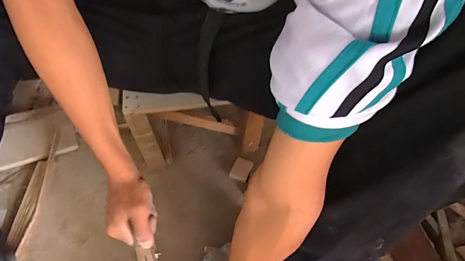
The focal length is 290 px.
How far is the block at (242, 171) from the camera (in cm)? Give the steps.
Edge pixels: (246, 159), (236, 180)
Real size ~ 5.6 cm
Size in pixels = sqrt((246 - 236)**2 + (180 - 159)**2) = 23 px
Distance from the camera = focal length * real size / size in pixels = 290 * 5.6 / 23 = 70.6 cm
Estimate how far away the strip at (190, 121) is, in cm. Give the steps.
Edge pixels: (154, 113), (236, 131)
Real size ~ 20.0 cm
Size in pixels = sqrt((236 - 154)**2 + (131 - 113)**2) = 84 px
Distance from the camera = focal length * real size / size in pixels = 290 * 20.0 / 84 = 69.0 cm
